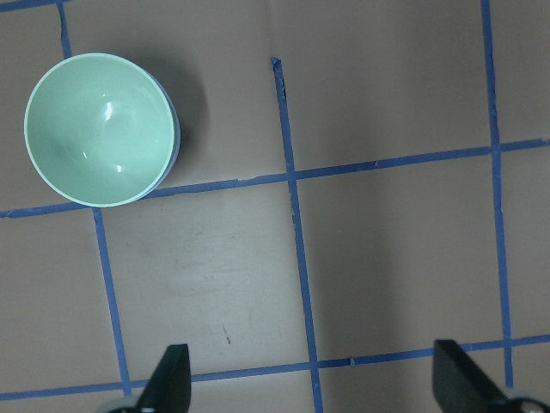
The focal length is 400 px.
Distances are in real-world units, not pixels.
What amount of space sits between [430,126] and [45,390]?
57.6 cm

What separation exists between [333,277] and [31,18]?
0.46 meters

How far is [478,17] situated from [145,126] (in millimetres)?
392

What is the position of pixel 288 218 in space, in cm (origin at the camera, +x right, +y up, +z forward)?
(1.1, -1.5, 47.1)

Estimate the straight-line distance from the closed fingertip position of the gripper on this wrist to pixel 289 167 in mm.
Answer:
321

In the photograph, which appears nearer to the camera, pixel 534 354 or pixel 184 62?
pixel 184 62

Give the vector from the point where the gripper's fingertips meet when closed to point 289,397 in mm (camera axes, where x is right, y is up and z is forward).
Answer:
(1, -183, 341)

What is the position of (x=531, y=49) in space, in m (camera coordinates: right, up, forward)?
(0.282, 0.174, 0.441)

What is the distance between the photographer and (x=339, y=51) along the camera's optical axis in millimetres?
446

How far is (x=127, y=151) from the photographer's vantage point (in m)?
0.46

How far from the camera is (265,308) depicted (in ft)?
1.59

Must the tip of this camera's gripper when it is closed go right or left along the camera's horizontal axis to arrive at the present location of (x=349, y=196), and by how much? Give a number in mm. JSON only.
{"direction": "right", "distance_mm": 71}

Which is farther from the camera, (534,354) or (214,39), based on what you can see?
(534,354)

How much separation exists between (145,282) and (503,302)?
1.426 feet

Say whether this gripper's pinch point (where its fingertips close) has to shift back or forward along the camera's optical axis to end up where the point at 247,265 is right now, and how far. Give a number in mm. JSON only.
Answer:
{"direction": "forward", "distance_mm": 319}

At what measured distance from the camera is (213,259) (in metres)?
0.48

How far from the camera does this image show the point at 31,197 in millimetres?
474

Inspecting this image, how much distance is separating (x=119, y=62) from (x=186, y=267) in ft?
0.78

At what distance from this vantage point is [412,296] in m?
0.48

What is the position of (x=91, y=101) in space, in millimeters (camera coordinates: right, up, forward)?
(-209, 116, 443)

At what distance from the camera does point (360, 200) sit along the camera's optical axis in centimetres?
46.7

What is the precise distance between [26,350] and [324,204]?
41.7cm

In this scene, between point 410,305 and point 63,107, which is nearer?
point 63,107

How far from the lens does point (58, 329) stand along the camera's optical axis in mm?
495

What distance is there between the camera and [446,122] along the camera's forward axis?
454 millimetres
